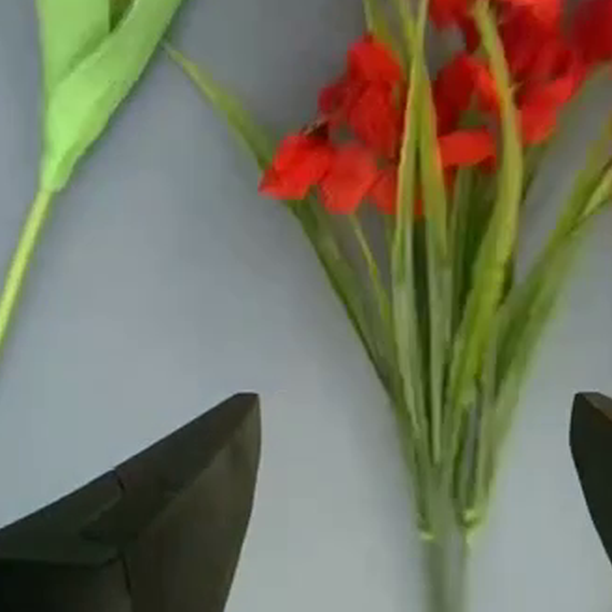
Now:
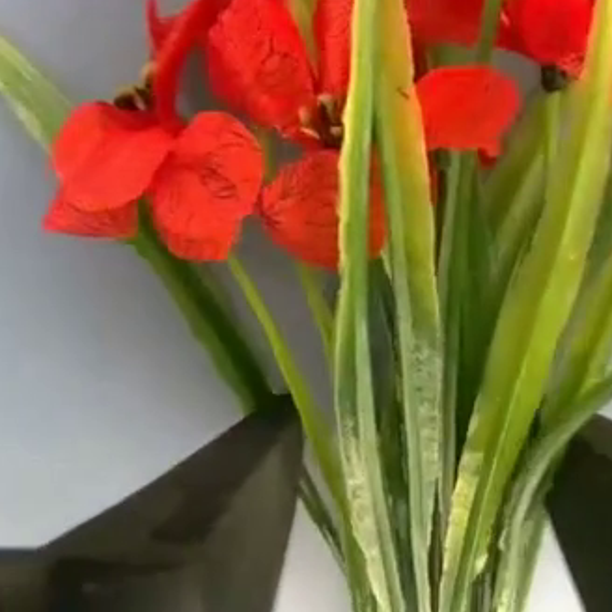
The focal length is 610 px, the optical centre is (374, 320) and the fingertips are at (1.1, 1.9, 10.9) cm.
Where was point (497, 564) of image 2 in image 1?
[482, 396]
